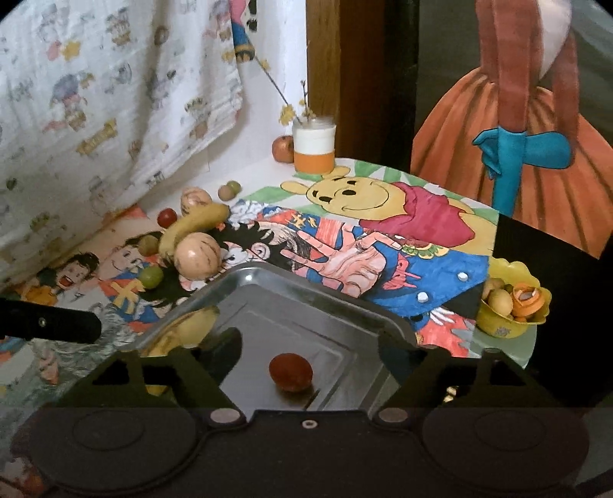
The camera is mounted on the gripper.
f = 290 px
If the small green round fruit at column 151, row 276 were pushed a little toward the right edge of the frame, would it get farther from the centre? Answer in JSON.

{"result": "no"}

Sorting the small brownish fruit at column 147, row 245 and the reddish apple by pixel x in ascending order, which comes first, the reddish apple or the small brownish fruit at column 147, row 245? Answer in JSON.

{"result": "the small brownish fruit"}

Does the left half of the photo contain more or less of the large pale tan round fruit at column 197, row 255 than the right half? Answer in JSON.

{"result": "more"}

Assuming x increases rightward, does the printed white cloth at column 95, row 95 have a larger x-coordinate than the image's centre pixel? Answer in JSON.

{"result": "no"}

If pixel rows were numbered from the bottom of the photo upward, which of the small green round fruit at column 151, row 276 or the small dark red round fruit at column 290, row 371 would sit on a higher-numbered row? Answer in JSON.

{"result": "the small green round fruit"}

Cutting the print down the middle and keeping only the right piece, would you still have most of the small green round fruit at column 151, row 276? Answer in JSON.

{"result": "no"}

